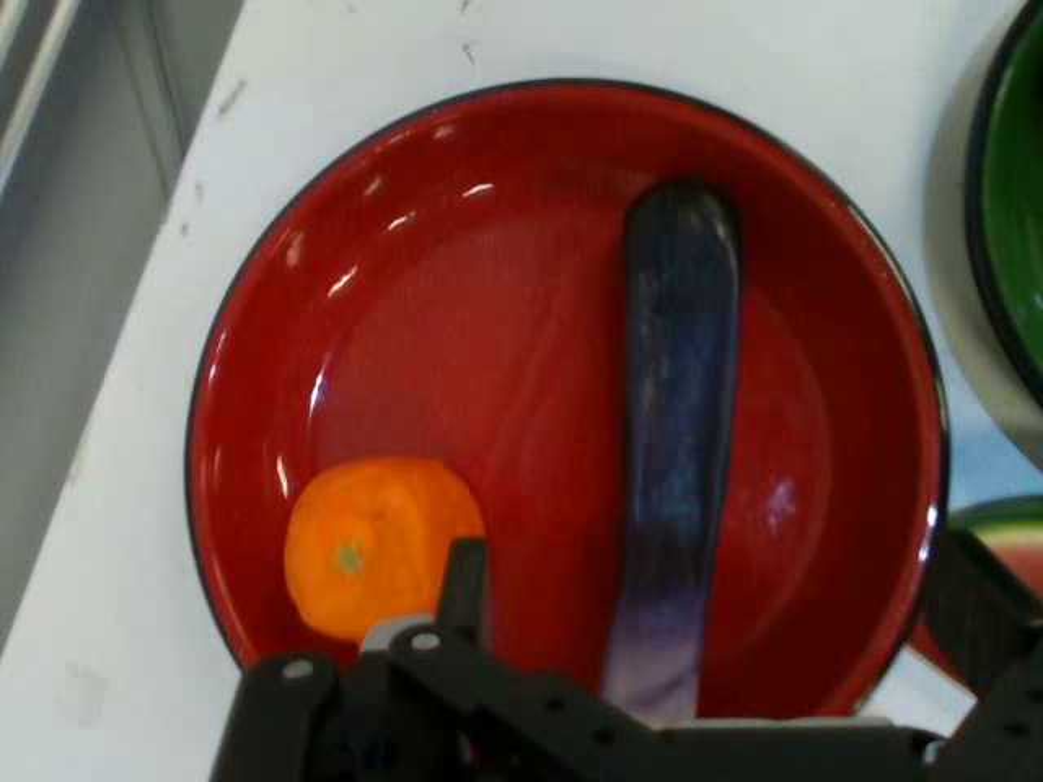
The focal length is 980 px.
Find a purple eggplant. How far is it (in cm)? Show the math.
Position in the image: (677, 408)
Opposite edges: (626, 451), (729, 456)
Apparent size = √((729 - 626)² + (456 - 451)²) = 103 px
True size ≈ 3.1 cm
Depth = focal length · true size / apparent size = 980 · 3.1 / 103 = 29.5 cm
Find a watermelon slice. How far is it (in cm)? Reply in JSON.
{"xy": [1006, 531], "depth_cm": 28.4}
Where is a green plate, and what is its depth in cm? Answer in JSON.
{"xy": [1019, 245], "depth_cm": 31.5}
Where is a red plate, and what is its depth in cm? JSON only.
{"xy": [488, 310], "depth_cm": 36.1}
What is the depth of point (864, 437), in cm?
31.4
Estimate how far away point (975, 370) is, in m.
0.33
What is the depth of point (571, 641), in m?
0.33
